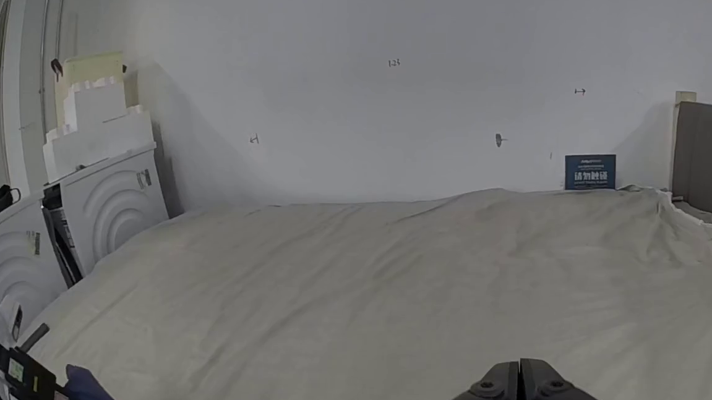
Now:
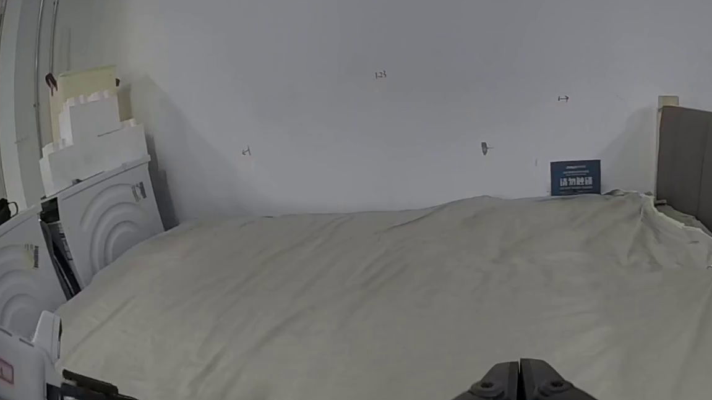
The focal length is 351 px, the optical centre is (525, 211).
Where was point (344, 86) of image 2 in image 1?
[356, 74]
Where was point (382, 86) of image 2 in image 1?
[395, 74]
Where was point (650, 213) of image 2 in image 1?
[667, 209]
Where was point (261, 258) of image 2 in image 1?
[268, 248]
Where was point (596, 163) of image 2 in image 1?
[612, 158]
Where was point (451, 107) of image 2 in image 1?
[465, 98]
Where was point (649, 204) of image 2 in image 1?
[666, 200]
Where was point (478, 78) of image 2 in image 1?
[494, 69]
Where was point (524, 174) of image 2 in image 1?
[539, 166]
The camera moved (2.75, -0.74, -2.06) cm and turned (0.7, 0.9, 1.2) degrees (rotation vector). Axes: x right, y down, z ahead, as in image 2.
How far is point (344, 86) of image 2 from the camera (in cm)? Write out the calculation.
Same point in image 1: (356, 74)
Lens distortion: too large to triangulate
Estimated depth ≈ 107.7 cm
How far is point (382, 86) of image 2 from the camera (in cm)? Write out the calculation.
Same point in image 1: (395, 74)
Lens distortion: too large to triangulate
Estimated depth ≈ 108.9 cm
